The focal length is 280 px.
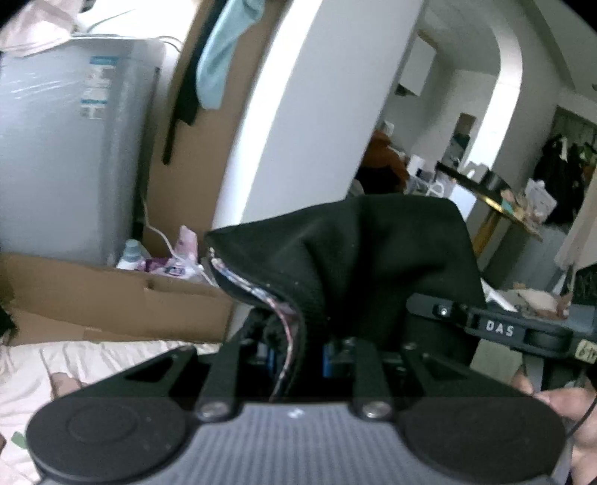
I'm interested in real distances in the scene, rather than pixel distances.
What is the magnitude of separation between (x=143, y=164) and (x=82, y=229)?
1.079 feet

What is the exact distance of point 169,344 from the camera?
2.238 feet

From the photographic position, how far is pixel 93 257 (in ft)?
1.945

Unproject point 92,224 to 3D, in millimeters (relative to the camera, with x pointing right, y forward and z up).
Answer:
(-535, 550, 88)

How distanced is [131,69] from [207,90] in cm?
26.0

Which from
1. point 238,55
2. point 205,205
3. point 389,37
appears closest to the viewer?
point 389,37

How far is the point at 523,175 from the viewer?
1034mm

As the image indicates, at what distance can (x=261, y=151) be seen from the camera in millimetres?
560

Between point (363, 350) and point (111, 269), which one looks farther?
point (111, 269)

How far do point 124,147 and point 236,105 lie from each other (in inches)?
14.68

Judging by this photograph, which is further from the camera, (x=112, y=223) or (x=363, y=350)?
(x=112, y=223)

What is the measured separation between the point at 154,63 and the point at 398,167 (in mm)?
1039

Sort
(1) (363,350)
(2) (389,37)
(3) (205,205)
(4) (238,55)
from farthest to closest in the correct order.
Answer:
(3) (205,205) → (4) (238,55) → (2) (389,37) → (1) (363,350)

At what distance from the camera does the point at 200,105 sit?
0.699 metres

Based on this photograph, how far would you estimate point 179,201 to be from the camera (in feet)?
2.798

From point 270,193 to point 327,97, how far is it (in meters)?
0.264

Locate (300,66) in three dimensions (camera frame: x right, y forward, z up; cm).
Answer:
(0.4, 47.3, 40.9)

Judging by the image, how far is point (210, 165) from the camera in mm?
828

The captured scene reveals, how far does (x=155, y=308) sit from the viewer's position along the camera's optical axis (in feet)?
2.126

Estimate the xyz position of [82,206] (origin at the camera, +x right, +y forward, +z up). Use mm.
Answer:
(-546, 512, 129)

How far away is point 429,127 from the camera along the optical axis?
8.950 feet

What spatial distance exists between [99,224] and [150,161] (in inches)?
11.76
